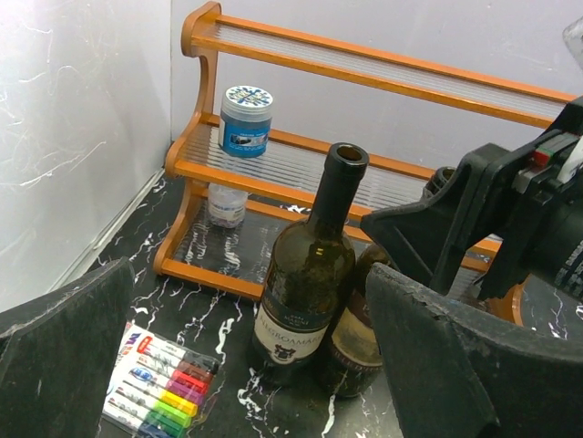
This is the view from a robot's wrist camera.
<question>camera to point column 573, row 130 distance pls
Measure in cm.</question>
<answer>Maybe 23.1 centimeters.</answer>
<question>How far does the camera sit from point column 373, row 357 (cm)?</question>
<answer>38.1 centimeters.</answer>
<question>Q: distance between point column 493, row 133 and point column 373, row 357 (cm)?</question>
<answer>That's roughly 46.6 centimeters.</answer>
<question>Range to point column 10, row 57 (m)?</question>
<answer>Roughly 0.336 meters.</answer>
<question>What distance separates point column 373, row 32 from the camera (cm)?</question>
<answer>Around 60.6 centimeters.</answer>
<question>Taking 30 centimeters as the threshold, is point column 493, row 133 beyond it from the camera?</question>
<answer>yes</answer>
